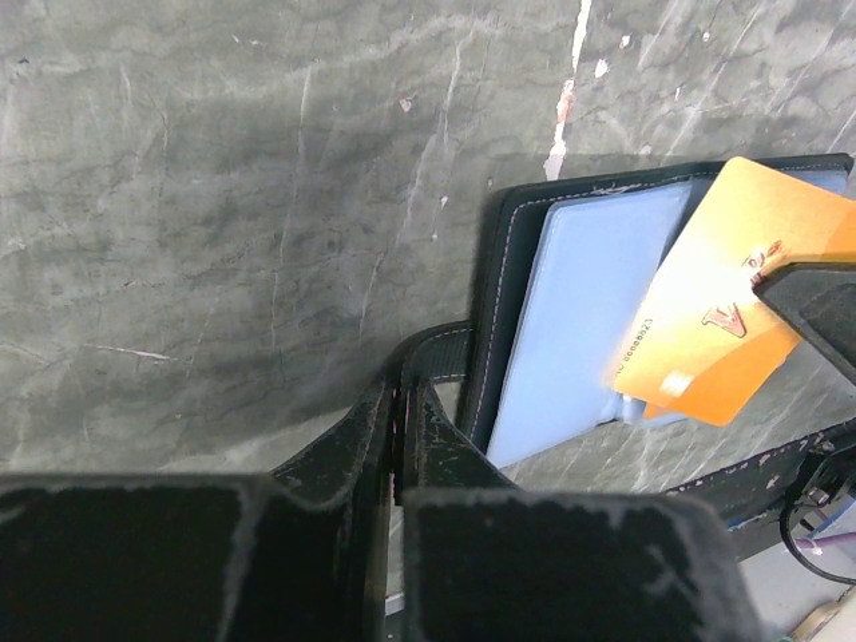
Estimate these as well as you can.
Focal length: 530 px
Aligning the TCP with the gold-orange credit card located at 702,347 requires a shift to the right.
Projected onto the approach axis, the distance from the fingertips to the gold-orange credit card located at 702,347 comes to 27 millimeters.
